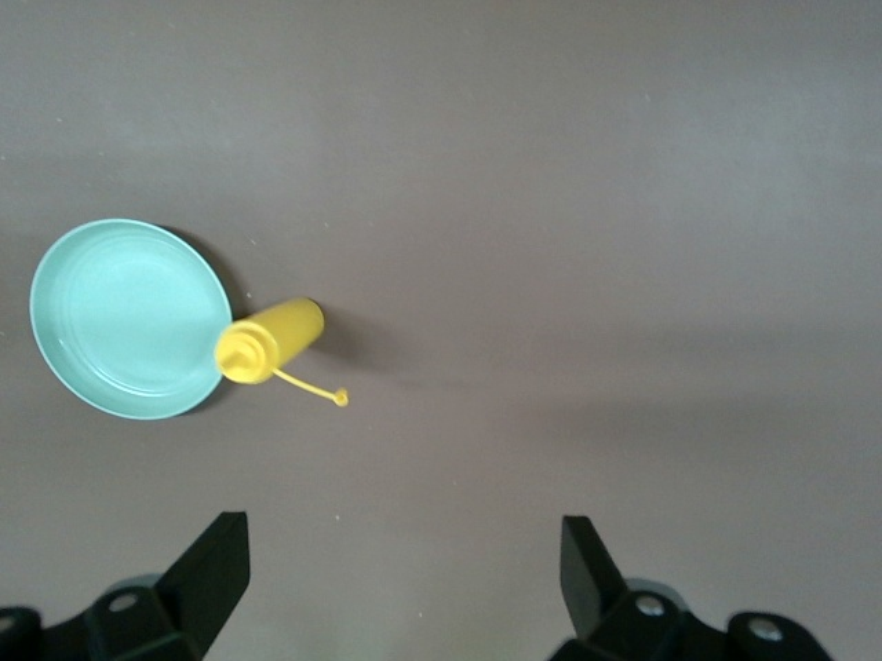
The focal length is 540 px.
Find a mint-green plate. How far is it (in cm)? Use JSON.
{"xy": [130, 310], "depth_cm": 52.7}
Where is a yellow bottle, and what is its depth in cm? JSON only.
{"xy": [258, 343], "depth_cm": 37.9}
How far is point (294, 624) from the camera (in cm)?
61.1
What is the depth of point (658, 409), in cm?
53.5
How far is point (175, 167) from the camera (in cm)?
50.2
